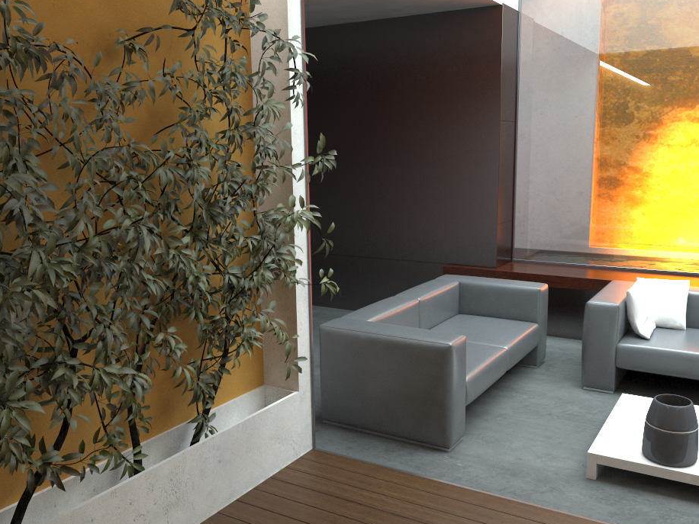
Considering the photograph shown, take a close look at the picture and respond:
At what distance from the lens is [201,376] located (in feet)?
10.2

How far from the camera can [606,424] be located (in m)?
3.90

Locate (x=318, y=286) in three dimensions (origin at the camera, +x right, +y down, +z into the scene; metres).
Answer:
(-0.35, 0.27, 7.60)

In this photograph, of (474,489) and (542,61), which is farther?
(542,61)

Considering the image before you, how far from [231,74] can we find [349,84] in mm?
3880

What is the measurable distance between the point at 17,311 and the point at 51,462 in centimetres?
86

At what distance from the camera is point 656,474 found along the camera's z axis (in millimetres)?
3378

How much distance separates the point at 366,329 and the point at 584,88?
3592 millimetres

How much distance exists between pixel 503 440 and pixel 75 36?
312cm

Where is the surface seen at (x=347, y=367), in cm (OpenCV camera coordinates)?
(-1, 65, 416)

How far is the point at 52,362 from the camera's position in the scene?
2360mm

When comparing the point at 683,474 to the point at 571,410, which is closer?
the point at 683,474

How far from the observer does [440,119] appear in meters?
6.53

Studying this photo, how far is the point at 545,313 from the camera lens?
5.38m

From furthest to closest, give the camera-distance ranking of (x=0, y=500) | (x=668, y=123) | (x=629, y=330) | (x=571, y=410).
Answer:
(x=668, y=123), (x=629, y=330), (x=571, y=410), (x=0, y=500)

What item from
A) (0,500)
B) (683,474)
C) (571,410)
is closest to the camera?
(0,500)

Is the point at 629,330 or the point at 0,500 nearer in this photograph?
the point at 0,500

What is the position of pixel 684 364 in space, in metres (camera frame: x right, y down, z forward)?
(2.25, 0.69, 4.48)

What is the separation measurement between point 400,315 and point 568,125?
9.56ft

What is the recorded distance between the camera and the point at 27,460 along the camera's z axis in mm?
2285

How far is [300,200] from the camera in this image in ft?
11.6

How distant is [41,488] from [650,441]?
9.40 ft

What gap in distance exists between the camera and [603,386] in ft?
15.7
